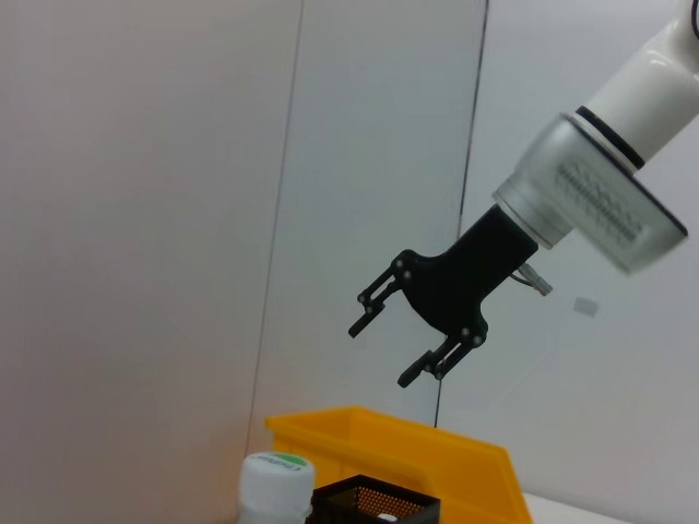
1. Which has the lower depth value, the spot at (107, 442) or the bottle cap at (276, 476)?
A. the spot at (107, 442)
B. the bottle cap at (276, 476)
B
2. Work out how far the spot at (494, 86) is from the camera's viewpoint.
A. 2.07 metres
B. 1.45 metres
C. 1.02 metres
C
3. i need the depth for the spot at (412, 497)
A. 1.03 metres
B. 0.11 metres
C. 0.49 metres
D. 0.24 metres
C
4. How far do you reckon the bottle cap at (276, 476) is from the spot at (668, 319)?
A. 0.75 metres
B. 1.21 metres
A
